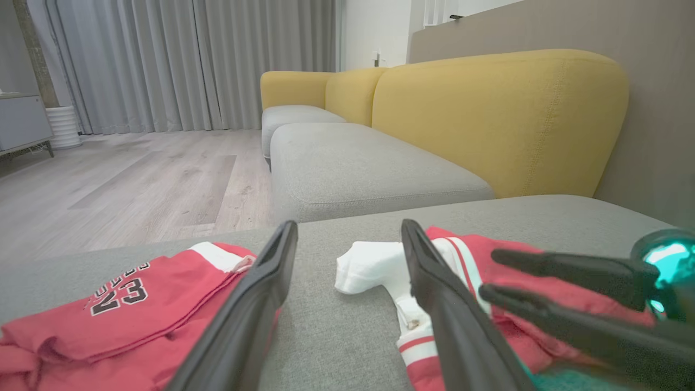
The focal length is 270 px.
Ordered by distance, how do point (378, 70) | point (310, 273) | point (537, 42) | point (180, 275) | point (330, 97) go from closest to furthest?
1. point (180, 275)
2. point (310, 273)
3. point (537, 42)
4. point (378, 70)
5. point (330, 97)

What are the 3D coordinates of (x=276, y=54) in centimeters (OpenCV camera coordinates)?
(-85.6, -182.3, 312.0)

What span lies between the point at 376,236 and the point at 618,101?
762 millimetres

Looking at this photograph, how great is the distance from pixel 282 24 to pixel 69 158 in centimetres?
247.8

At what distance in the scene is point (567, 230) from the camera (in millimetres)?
382

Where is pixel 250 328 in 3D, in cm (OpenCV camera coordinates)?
(-2.5, 3.1, 6.6)

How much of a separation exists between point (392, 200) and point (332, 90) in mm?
2015

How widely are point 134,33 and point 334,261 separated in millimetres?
3768

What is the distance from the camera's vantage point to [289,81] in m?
2.526

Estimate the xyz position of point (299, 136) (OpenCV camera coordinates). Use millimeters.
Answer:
(-198, -292, 1083)

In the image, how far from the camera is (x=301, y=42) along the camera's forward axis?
3146 mm

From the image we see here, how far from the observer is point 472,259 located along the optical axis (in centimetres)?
22.0

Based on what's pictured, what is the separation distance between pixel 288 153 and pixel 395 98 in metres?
0.706

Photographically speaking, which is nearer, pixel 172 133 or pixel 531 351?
pixel 531 351

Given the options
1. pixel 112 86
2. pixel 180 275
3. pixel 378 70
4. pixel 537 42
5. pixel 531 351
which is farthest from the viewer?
pixel 112 86

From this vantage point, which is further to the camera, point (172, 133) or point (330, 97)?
point (172, 133)

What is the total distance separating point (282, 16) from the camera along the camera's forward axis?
2.981 meters

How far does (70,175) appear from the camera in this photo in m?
1.628

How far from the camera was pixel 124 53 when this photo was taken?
2.690 m

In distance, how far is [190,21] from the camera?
275.6 cm

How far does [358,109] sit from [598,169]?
51.77 inches

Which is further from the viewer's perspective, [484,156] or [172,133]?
[172,133]

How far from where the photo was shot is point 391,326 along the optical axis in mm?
218
